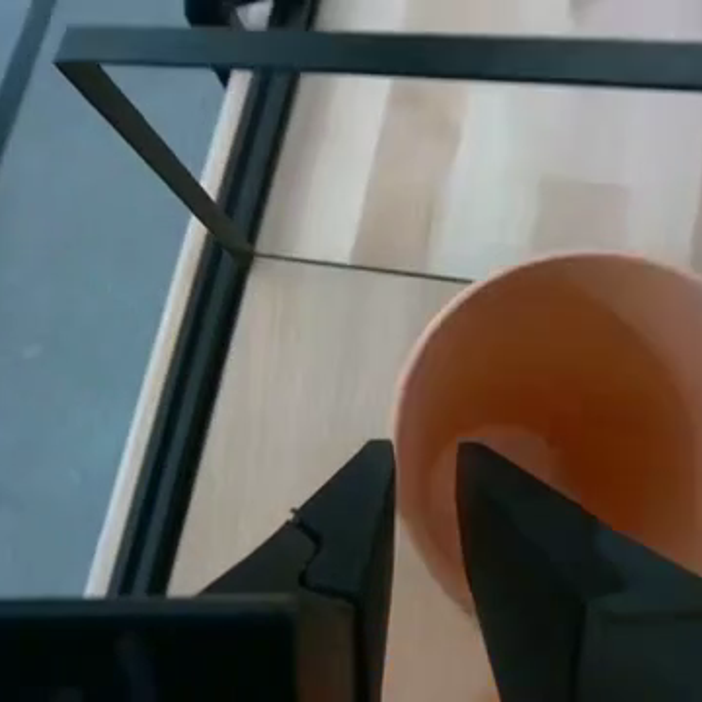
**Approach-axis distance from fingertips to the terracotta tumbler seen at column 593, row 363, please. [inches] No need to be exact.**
Approximately 1 in.

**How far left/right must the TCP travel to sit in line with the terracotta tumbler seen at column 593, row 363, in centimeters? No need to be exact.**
4 cm right, roughly.

